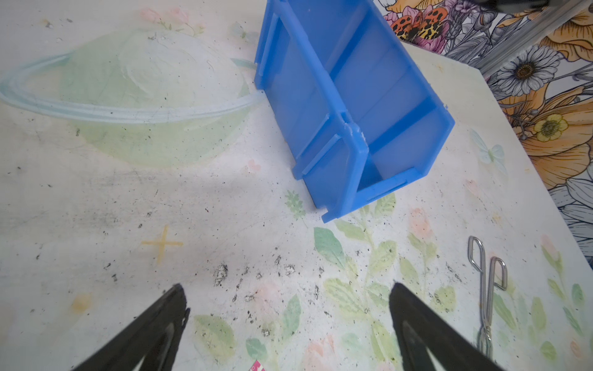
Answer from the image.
Input: What would it take, sideways and vertically, for the arm to point at the bin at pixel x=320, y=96? Tell me briefly.
Output: I'd say 29 millimeters to the right and 67 millimeters up.
Input: what's the forward distance to the bin from the fingertips along the approach axis
Tell me briefly.
Output: Roughly 129 millimeters ahead of the tips.
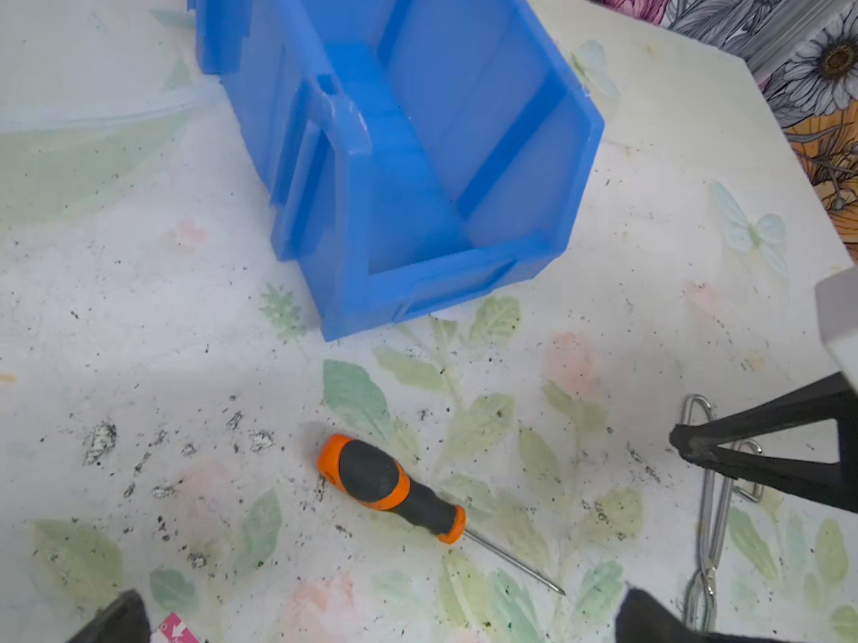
Input: What would it take, sideways and vertically, for the arm to point at the bin at pixel x=503, y=125? Tell me briefly.
Output: I'd say 73 millimeters to the right and 72 millimeters up.
Input: what's the forward distance to the screwdriver at pixel x=389, y=488 from the fingertips along the approach axis
Tell me briefly.
Output: Roughly 113 millimeters ahead of the tips.
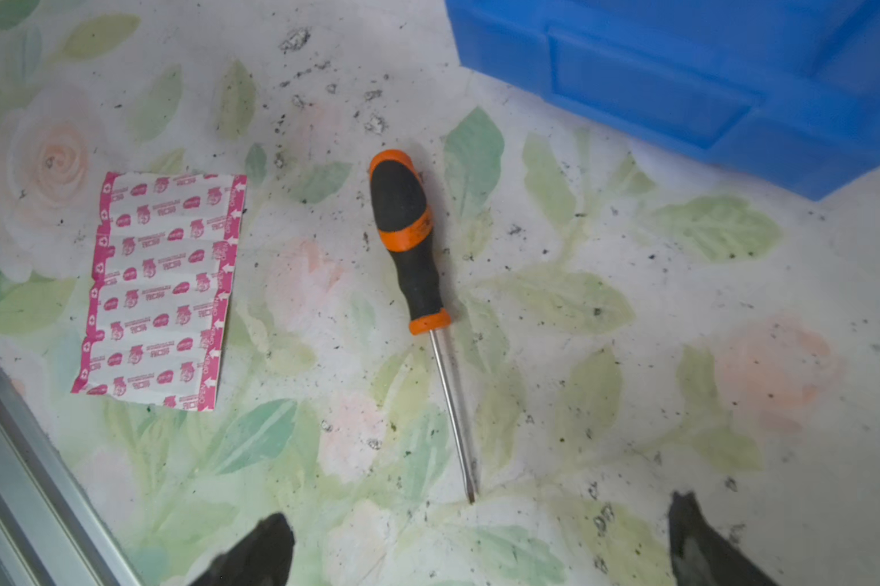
Input: What would it take, sideways and vertically, for the arm to point at the screwdriver at pixel x=411, y=250? Tell me briefly.
Output: I'd say 28 millimeters to the left and 34 millimeters up.
Input: what's the forward distance to the screwdriver at pixel x=411, y=250 from the fingertips along the approach axis
Tell me briefly.
Output: Roughly 101 millimeters ahead of the tips.
